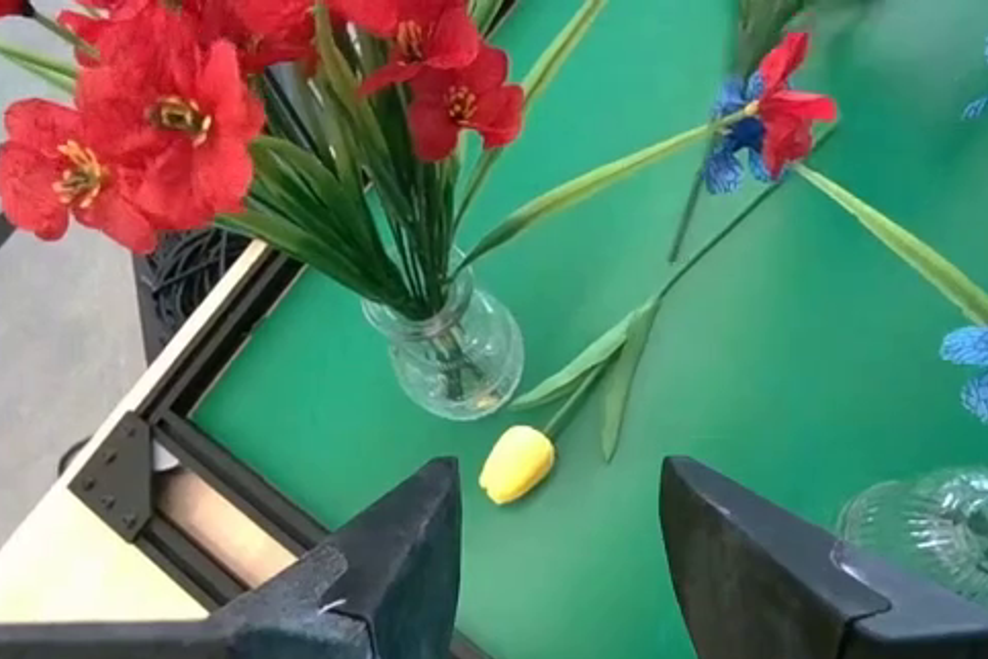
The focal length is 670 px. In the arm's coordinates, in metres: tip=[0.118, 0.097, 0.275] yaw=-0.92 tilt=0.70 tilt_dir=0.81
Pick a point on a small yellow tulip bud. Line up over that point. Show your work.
Small yellow tulip bud: pixel (514, 465)
Spot straight below the gripper: (586, 576)
Offset right in the image ≈ -0.036 m
Offset up in the image ≈ 0.056 m
Image right, in the arm's axes = (cos(yaw), sin(yaw)) = (cos(-0.92), sin(-0.92)) = (0.606, -0.796)
Image up, in the arm's axes = (-sin(yaw), cos(yaw)) = (0.796, 0.606)
Move = offset right × image right + offset up × image up = -0.036 × (0.606, -0.796) + 0.056 × (0.796, 0.606) = (0.023, 0.063) m
Target = tip + move = (0.118, 0.097) + (0.023, 0.063) = (0.141, 0.160) m
Length of the move = √(0.023² + 0.063²) = 0.067 m
Lined up before moving (within 0.02 m)? 0.067 ≥ 0.02, so no
